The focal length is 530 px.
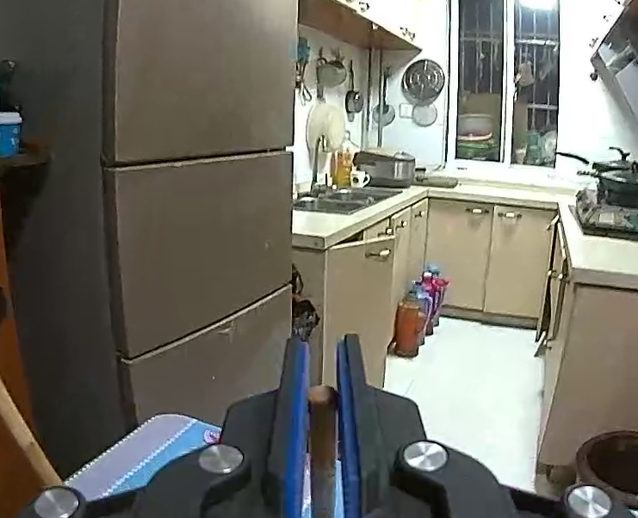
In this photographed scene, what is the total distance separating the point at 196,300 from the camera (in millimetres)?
1051

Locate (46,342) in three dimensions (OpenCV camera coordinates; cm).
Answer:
(-59.6, 18.9, 104.4)

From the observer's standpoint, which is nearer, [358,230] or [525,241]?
[358,230]

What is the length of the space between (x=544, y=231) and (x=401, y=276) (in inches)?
35.52

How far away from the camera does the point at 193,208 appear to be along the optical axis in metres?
1.005

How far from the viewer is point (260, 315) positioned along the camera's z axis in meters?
1.260

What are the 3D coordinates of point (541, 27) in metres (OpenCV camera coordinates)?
(1.482, -1.521, 3.041)

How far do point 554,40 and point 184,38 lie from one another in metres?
2.985

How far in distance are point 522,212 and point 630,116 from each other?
2.992 ft

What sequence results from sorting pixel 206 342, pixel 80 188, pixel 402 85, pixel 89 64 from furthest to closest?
pixel 402 85 > pixel 206 342 > pixel 80 188 > pixel 89 64

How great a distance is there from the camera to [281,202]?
4.207 feet

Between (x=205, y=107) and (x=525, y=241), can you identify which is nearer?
(x=205, y=107)

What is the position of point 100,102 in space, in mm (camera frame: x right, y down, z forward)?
(-373, -262, 818)

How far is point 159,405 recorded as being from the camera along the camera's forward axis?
0.993m

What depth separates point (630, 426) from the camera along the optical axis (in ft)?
4.827

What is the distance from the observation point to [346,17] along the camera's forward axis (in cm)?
228.9

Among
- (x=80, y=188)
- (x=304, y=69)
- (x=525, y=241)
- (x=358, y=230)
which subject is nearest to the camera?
(x=80, y=188)

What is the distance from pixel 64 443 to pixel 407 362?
1.851m

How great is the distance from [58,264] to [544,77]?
3205mm

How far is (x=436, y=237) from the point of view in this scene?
308.7cm

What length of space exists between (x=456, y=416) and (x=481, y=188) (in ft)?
4.799

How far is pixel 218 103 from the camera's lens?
3.334 ft

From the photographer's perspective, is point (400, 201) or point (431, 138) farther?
point (431, 138)
